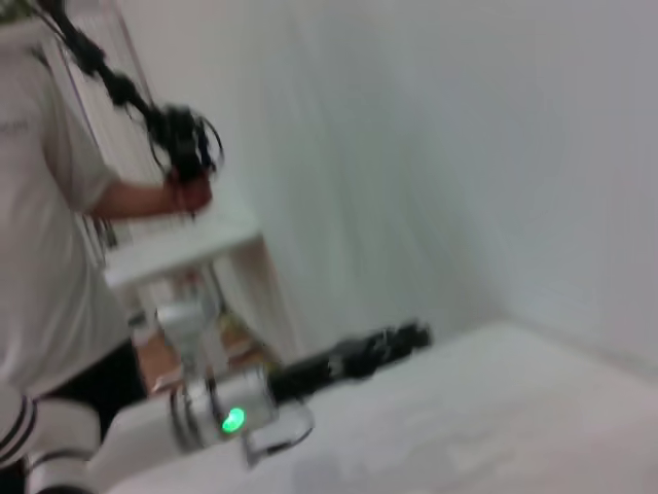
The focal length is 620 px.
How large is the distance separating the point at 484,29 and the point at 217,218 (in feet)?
6.307

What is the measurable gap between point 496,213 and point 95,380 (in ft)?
2.435

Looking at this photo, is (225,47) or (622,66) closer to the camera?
(622,66)

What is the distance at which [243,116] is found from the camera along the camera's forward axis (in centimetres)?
175.7

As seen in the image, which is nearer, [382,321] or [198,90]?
[382,321]

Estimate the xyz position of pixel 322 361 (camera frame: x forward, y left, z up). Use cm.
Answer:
(52.9, 1.2, -9.6)

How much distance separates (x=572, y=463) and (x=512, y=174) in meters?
0.351

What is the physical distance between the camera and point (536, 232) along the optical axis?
0.774 metres

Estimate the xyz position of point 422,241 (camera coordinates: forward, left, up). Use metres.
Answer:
(1.040, -0.144, 0.012)

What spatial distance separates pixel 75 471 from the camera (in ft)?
1.705

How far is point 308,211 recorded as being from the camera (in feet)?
4.925

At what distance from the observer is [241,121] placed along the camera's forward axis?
178.3 centimetres

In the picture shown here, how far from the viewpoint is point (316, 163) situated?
1360 mm

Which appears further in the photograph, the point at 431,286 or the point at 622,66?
the point at 431,286

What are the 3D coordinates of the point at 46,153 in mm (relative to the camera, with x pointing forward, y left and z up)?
(1035, 476, 156)

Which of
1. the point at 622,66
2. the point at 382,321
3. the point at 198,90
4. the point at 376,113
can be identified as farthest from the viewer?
the point at 198,90

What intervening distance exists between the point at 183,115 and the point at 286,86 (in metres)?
0.465

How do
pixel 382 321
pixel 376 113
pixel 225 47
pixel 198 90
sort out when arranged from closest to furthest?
pixel 376 113 < pixel 382 321 < pixel 225 47 < pixel 198 90

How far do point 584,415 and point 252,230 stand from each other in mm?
1546

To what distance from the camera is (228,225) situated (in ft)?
7.708

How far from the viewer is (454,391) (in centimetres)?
75.4

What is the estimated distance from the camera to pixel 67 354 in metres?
1.061

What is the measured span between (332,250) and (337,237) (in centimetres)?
6.2
